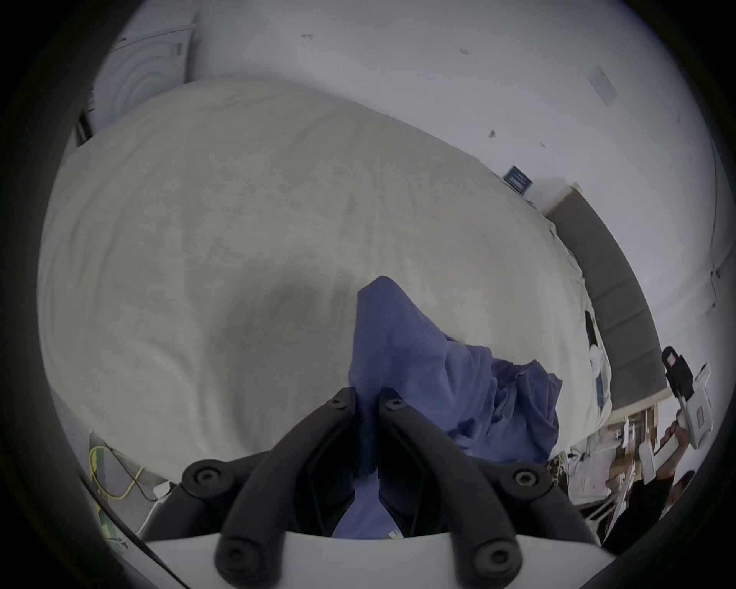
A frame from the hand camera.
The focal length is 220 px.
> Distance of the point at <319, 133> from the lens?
Approximately 38.2 cm
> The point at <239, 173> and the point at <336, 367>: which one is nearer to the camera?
The point at <336, 367>
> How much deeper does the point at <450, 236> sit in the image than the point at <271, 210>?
Approximately 12.5 cm
